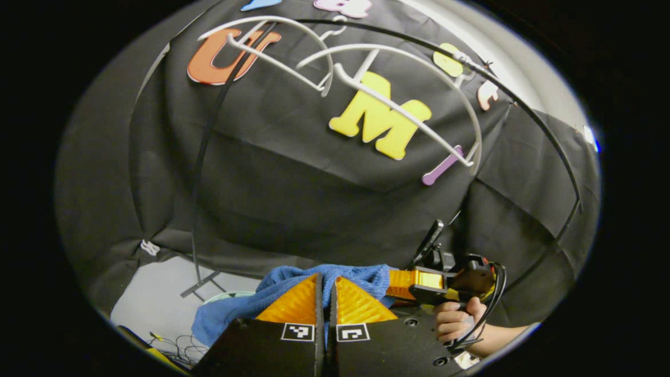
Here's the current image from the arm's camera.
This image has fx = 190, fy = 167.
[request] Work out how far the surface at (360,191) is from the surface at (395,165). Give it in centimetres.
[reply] Straight line: 18.4 centimetres.
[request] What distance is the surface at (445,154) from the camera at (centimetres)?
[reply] 68.2 centimetres or so.
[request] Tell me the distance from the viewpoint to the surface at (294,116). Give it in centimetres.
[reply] 51.0 centimetres.
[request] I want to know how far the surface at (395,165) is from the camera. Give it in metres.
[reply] Looks like 0.689 metres.
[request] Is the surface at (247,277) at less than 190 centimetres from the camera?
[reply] Yes
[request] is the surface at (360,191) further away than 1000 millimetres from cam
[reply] No
